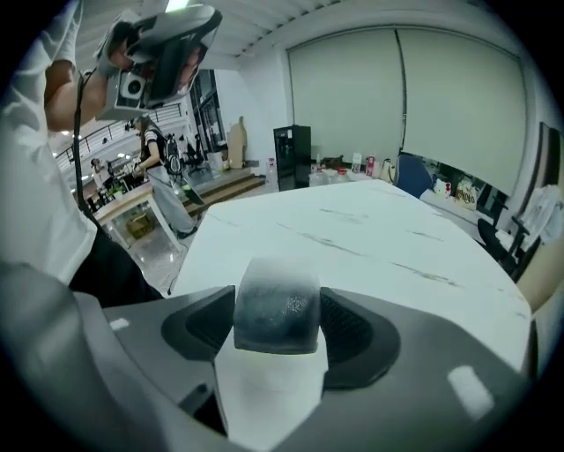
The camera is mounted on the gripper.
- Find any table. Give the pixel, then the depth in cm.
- (369, 238), 24.5 cm
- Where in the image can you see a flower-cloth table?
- Flower-cloth table not visible
